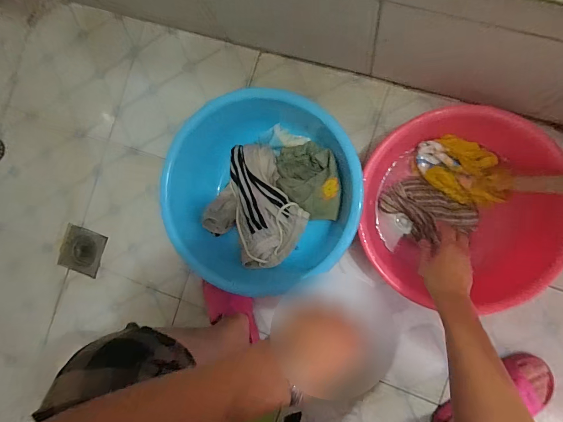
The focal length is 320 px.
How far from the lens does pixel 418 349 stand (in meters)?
0.645

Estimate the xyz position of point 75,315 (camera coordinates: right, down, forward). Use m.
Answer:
(-0.500, 0.257, 0.831)

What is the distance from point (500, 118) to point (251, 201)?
0.482 metres

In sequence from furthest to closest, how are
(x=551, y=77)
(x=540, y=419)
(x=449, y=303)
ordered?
(x=540, y=419) → (x=551, y=77) → (x=449, y=303)

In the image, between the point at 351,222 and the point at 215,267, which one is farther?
the point at 215,267

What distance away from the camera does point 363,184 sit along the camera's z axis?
564mm

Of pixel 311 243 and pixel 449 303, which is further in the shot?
pixel 311 243

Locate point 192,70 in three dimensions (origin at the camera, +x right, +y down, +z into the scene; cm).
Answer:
(-21.1, -33.7, 79.5)

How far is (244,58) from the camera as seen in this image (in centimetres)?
72.5

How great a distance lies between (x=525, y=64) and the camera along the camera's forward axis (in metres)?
0.527

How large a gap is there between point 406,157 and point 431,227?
5.70 inches

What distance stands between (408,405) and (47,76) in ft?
3.647

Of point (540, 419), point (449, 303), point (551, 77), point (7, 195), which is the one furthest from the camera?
point (7, 195)

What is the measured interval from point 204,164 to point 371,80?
0.391 meters

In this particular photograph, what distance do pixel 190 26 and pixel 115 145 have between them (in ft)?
1.065

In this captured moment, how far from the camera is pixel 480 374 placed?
0.338m

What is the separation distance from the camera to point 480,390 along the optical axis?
327 millimetres

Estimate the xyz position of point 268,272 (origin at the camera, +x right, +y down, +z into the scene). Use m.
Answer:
(-0.024, 0.129, 0.687)

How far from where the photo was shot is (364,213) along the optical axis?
57.0cm

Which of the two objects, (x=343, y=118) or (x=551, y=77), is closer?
(x=551, y=77)

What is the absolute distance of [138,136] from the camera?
79.2cm

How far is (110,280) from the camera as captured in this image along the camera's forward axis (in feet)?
2.705

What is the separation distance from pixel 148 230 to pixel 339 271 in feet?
1.561
